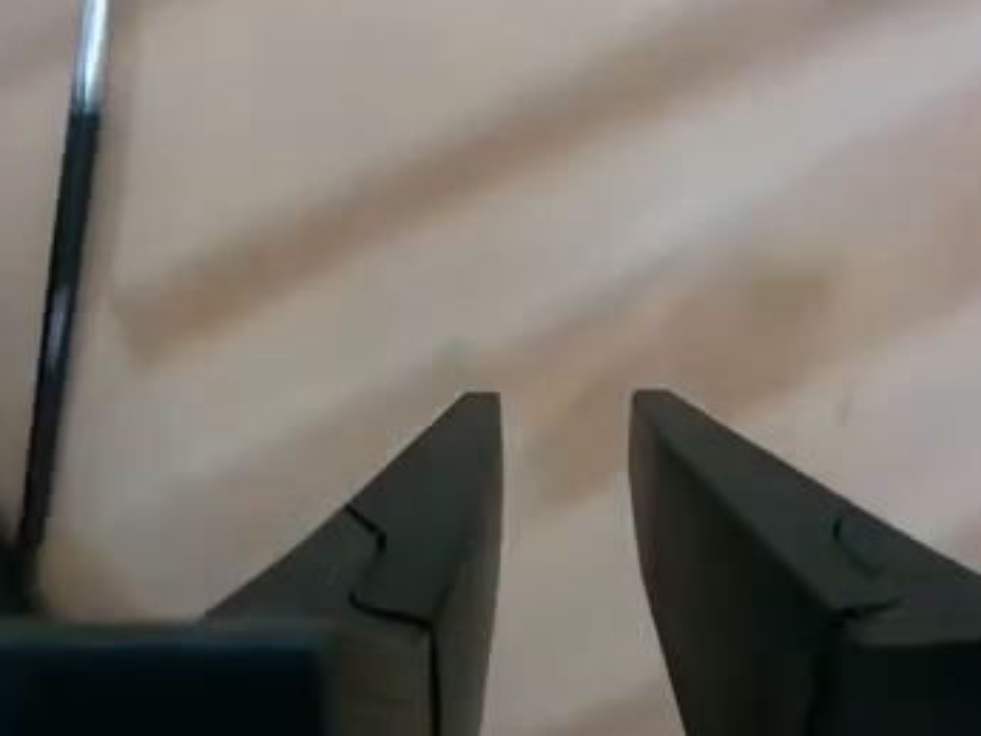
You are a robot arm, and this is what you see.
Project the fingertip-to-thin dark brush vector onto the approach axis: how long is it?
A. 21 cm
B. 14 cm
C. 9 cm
C
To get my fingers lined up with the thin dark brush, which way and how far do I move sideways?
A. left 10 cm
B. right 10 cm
A
